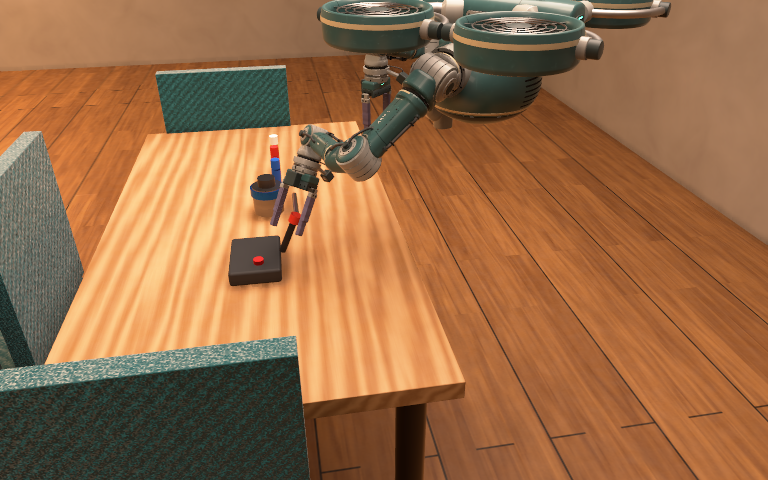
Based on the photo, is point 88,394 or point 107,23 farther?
point 107,23

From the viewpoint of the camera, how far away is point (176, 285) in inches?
59.37

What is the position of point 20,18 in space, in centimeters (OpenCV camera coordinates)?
(-362.6, -221.0, 602.0)

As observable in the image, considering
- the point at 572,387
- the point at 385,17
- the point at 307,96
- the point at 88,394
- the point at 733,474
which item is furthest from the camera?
the point at 307,96

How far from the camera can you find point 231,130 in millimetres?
2476

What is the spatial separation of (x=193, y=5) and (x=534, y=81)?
18.896 ft

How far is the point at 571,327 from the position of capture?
2.566 m

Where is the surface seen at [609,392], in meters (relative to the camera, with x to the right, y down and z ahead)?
(0.835, 0.565, 2.235)

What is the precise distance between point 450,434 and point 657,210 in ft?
7.017

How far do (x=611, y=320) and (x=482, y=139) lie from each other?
2194 millimetres

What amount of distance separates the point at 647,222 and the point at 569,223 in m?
0.438

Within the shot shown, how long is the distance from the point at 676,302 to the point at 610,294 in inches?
11.17

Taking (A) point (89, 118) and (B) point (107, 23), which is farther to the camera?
(B) point (107, 23)

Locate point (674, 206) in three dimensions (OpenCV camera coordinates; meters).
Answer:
(1.702, -0.196, 3.536)

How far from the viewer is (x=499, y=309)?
2.677 meters

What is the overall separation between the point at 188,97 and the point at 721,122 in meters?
2.856

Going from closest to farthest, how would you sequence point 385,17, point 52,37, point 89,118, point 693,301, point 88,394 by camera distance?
point 88,394, point 385,17, point 693,301, point 89,118, point 52,37

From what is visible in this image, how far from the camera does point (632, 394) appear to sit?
87.61 inches

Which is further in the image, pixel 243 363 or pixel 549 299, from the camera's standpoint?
pixel 549 299

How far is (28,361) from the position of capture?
5.211 ft

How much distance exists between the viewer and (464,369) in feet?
7.691

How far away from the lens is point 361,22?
117.4 cm

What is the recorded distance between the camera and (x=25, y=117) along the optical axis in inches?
195.36
